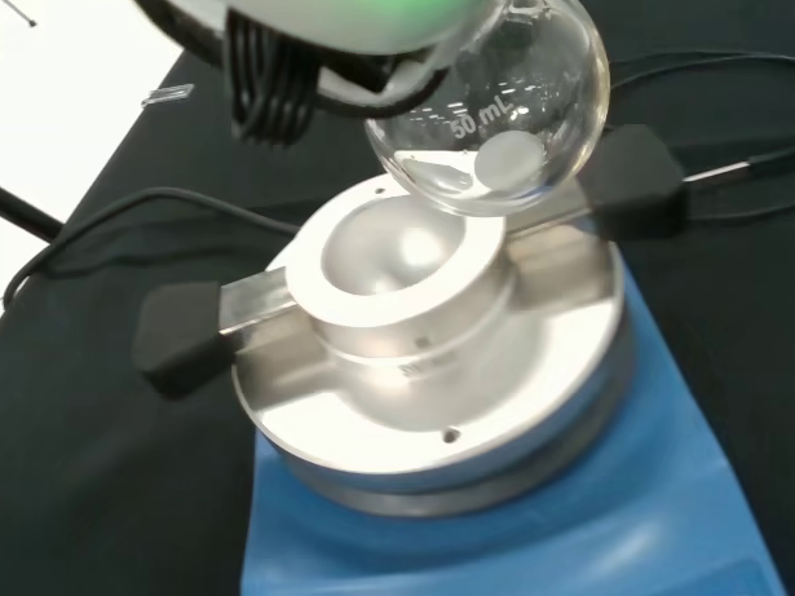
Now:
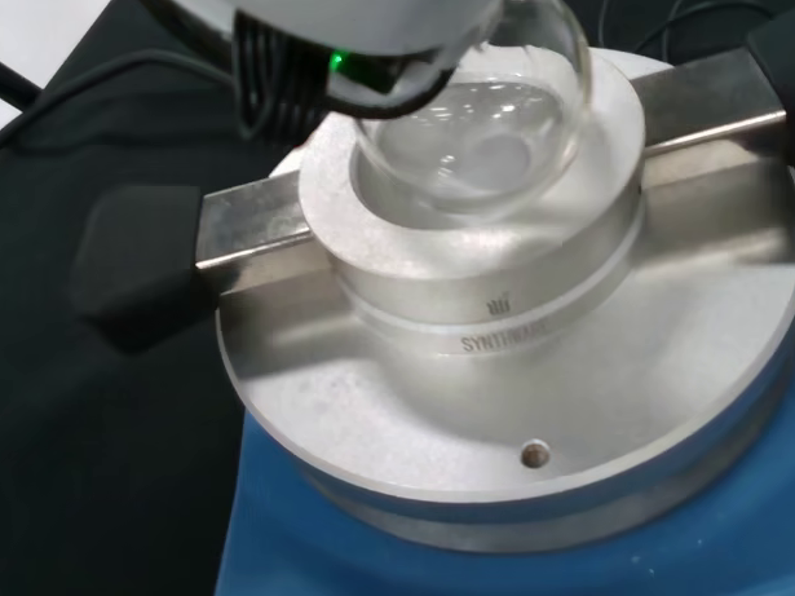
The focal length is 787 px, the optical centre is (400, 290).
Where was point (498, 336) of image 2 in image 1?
[424, 363]
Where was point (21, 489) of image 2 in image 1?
[73, 539]
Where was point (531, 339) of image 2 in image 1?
[447, 363]
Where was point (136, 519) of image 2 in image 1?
[169, 551]
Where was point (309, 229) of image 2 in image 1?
[295, 302]
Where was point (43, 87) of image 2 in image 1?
[64, 222]
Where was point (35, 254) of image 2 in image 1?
[69, 356]
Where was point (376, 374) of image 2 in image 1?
[347, 397]
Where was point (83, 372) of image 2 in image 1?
[117, 445]
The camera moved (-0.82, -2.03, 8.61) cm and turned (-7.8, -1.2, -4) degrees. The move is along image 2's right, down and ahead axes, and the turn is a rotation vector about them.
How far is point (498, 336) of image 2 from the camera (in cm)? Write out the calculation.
Same point in image 1: (424, 363)
Lens distortion: small
Without the rotation = (424, 363) rotated by (7.8, 1.2, 4) degrees = (439, 258)
Disparity in y = 258 - 336 = -78 px
Pixels from centre = 258 - 290 = -32 px
Depth = (focal length * move down - pixels from centre * move ahead) / disparity = (787 * (-2.03) - (-32) * 8.61) / (-78) = (-1597.61 - (-275.52)) / (-78) = -1322.09 / (-78) = 16.9 cm
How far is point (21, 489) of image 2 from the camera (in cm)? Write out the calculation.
Same point in image 1: (73, 539)
Lens distortion: small
Without the rotation = (73, 539) rotated by (7.8, 1.2, 4) degrees = (90, 402)
Disparity in y = 402 - 489 = -87 px
Pixels from centre = 402 - 290 = 112 px
Depth = (focal length * move down - pixels from centre * move ahead) / disparity = (787 * (-2.03) - 112 * 8.61) / (-87) = (-1597.61 - 964.32) / (-87) = -2561.93 / (-87) = 29.4 cm
